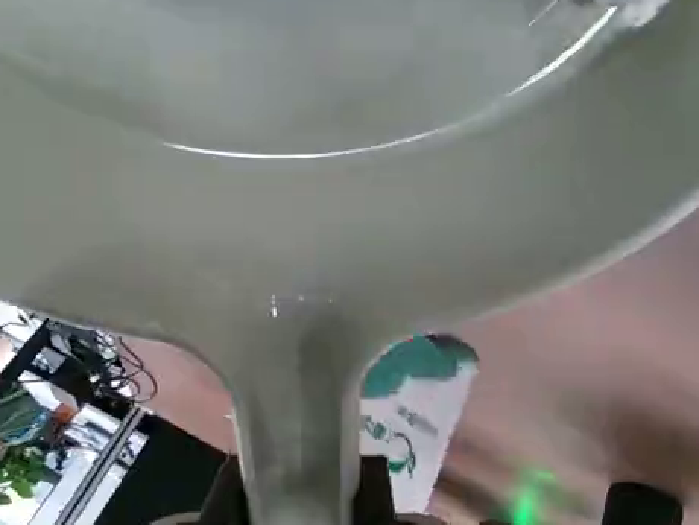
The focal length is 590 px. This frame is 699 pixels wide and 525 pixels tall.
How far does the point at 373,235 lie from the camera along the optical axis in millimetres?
159

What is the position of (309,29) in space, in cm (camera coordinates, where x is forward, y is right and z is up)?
(16.6, -1.1, 6.5)

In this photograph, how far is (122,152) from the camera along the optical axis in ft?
0.537

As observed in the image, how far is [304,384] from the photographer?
13.7 cm

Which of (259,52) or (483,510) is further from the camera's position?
(483,510)

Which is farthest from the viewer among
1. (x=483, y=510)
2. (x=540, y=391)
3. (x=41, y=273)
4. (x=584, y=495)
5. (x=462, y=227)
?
(x=483, y=510)

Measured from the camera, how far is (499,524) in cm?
122.1

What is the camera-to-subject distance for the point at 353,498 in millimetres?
125

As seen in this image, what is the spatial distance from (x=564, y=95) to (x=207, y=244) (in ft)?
0.339

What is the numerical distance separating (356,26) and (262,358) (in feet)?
0.311

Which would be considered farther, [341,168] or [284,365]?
[341,168]

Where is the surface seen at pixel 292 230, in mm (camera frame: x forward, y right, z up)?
(161, -16, 9)

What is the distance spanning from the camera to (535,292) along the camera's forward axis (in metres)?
0.133

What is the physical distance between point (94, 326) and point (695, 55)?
5.86 inches

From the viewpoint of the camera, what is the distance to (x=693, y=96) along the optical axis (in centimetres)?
13.3

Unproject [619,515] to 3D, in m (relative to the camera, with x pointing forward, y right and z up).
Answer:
(0.770, 0.356, -0.333)

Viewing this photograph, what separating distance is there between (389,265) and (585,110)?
0.065 m

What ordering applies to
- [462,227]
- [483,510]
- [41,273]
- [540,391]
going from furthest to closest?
[483,510] > [540,391] > [462,227] > [41,273]

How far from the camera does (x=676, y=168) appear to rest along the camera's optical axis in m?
0.128

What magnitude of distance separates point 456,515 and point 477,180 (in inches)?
50.98

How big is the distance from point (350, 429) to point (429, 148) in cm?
8.2

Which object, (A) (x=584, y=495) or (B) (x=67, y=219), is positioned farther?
(A) (x=584, y=495)

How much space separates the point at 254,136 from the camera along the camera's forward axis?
0.563 ft
